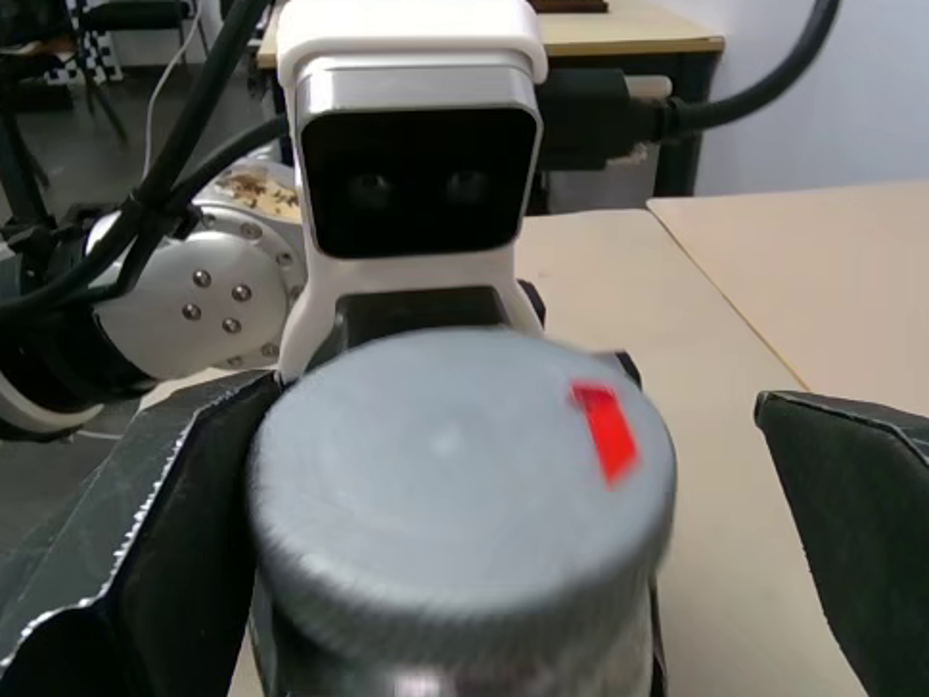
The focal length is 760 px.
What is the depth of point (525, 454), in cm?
8.2
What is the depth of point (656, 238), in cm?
63.0
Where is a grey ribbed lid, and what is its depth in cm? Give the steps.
Location: (441, 521)
Opposite edges: (249, 496), (673, 496)
Apparent size = 673 - 249 = 424 px
True size: about 4.5 cm
Depth = focal length * true size / apparent size = 760 * 4.5 / 424 = 8.1 cm
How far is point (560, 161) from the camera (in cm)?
14.9
